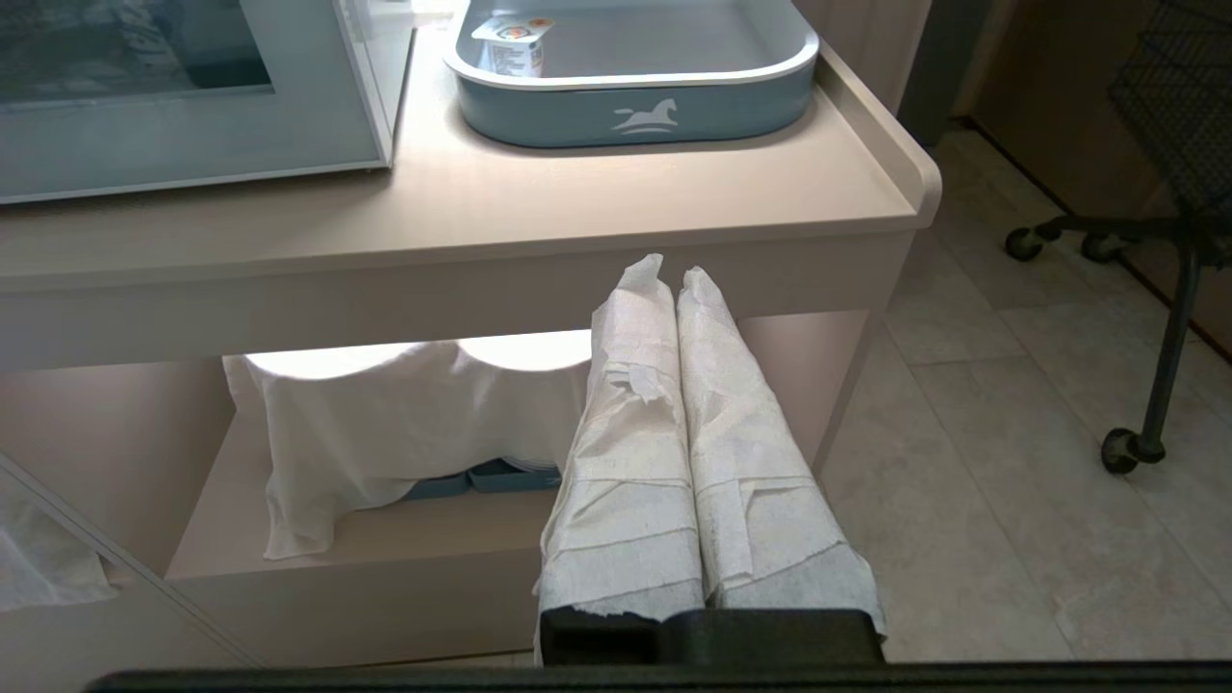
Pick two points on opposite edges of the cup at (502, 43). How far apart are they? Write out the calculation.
Real size ≈ 6.3 cm
Edges: (474, 40), (542, 49)
Size in the image = √((542 − 474)² + (49 − 40)²) = 69 px
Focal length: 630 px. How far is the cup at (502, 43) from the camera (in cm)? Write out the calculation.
Depth = focal length × real size / size in the image = 630 × 6.3 / 69 = 57.5 cm
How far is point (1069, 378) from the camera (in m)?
1.52
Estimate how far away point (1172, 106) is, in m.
1.45
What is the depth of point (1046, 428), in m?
1.43
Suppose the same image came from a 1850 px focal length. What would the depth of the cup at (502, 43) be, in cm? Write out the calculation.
Depth = focal length × real size / size in the image = 1850 × 6.3 / 69 = 168.9 cm
